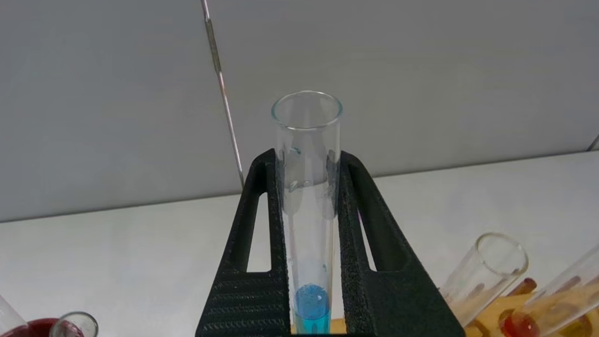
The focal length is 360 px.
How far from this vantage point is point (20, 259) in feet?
1.173

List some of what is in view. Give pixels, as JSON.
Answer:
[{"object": "tube", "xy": [308, 209]}]

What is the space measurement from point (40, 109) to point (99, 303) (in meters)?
0.185

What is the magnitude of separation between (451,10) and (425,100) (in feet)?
0.277

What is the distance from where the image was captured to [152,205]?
403mm

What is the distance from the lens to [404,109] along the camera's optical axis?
352 mm

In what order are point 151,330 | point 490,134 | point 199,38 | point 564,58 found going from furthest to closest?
point 490,134 → point 564,58 → point 151,330 → point 199,38

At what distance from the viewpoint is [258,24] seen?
27.3cm

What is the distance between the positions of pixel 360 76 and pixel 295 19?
0.260 feet

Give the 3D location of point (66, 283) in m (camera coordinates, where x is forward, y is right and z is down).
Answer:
(0.338, -0.231, 0.114)

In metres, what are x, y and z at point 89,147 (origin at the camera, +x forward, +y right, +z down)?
(0.335, -0.204, -0.021)

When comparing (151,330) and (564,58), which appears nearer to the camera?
(151,330)

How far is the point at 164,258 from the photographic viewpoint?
0.354 metres

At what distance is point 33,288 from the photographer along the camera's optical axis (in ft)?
1.095

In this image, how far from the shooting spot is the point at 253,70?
0.301 meters

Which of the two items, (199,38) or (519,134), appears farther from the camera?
(519,134)

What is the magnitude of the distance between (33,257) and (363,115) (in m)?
0.373

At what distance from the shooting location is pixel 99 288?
0.333 meters
